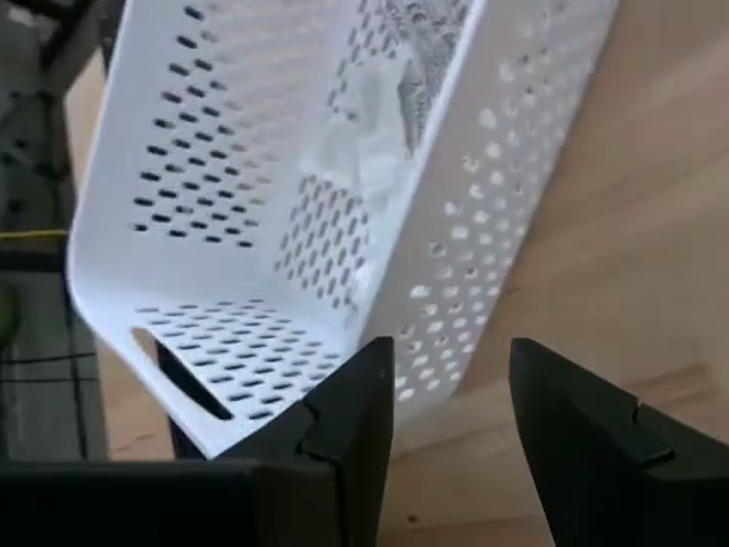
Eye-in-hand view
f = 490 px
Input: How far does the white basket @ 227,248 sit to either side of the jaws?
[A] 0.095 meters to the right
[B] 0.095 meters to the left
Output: [B]
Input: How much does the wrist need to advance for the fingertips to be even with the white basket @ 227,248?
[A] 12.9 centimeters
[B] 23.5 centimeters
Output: [A]
